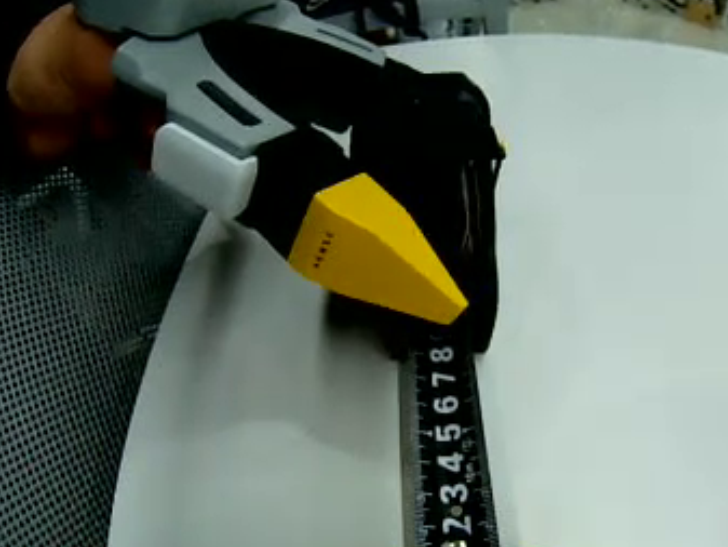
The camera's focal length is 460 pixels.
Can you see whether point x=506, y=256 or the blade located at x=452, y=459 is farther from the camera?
point x=506, y=256
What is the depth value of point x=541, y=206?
8.6in
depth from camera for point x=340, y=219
4.8in
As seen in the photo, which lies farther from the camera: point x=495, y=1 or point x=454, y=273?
point x=495, y=1
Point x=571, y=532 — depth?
4.4in
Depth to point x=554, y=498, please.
4.8in
